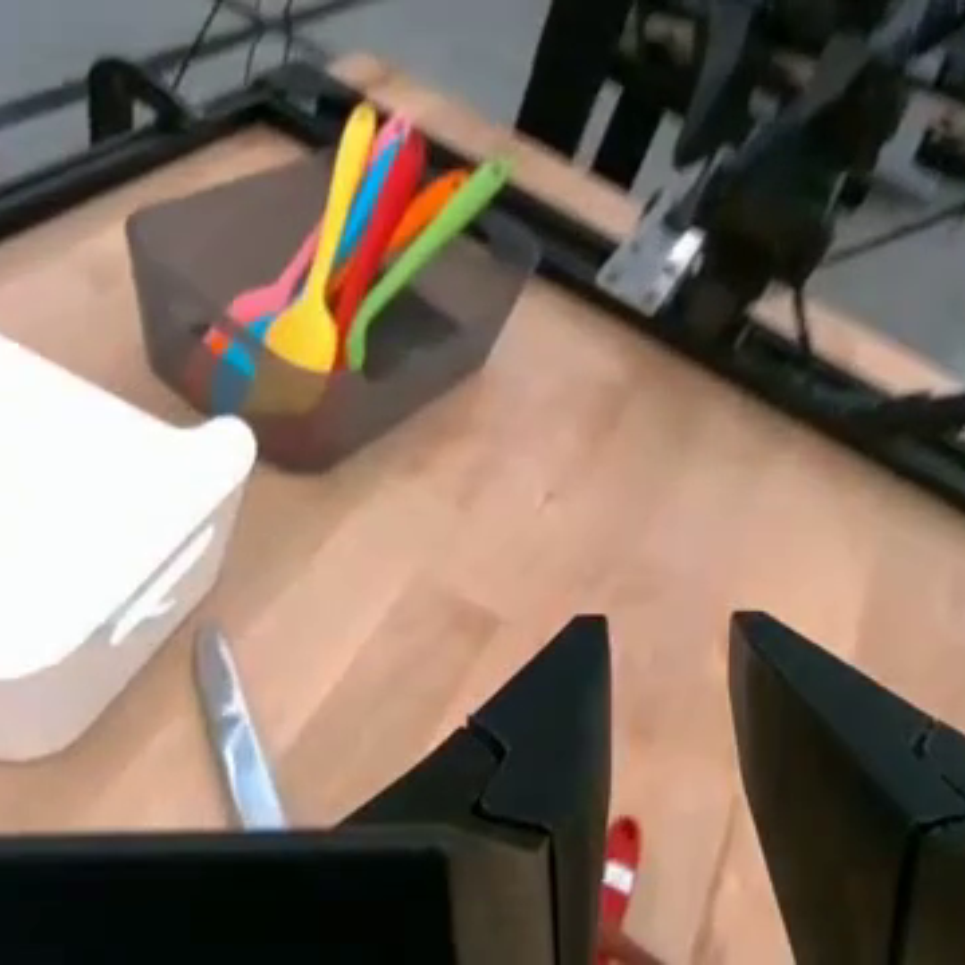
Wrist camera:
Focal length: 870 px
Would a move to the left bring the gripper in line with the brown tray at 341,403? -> yes
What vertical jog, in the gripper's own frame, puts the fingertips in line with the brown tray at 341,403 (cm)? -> For the arm to point straight at the brown tray at 341,403, its up/down shift in the end effector's frame is 4.7 cm down.
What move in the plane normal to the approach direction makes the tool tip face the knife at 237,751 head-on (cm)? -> Correction is 14.7 cm to the left and 15.7 cm down.
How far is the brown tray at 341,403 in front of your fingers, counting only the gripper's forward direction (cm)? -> 30.9 cm or so.
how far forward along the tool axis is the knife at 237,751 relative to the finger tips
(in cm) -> 18.7 cm in the pointing direction.
